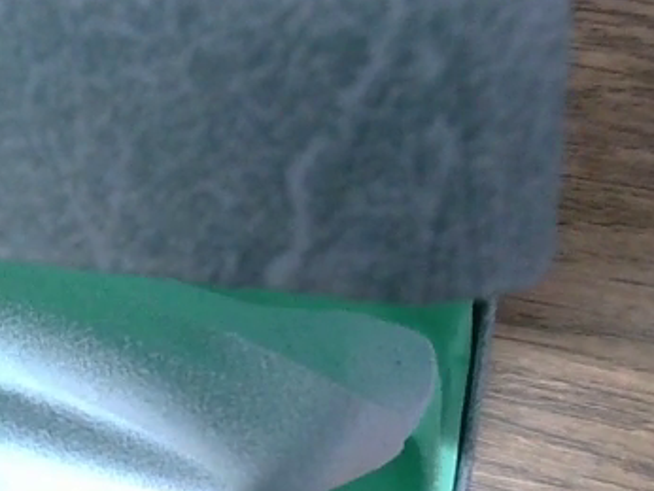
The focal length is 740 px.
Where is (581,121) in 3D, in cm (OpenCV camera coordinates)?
(3.7, -1.8, 11.1)

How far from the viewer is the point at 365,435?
92 mm

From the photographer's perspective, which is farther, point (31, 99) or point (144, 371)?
point (144, 371)

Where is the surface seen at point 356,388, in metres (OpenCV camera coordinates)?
(0.003, 0.018, 0.091)

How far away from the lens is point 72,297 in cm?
9.5

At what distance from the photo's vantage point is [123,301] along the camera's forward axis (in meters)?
0.095

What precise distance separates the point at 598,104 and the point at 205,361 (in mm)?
67

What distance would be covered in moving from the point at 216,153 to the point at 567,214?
0.291ft

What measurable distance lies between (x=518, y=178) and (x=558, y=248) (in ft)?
0.274

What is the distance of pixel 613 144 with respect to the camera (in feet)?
0.363

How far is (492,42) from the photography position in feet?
0.111

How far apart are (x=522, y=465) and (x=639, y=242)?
0.134 feet

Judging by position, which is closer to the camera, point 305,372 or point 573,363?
point 305,372

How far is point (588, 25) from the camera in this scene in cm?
10.8

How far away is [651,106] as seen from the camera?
10.8cm

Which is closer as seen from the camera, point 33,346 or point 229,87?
point 229,87

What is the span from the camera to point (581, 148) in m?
0.112

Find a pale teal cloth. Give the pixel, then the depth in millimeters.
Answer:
(42,372), 99 millimeters
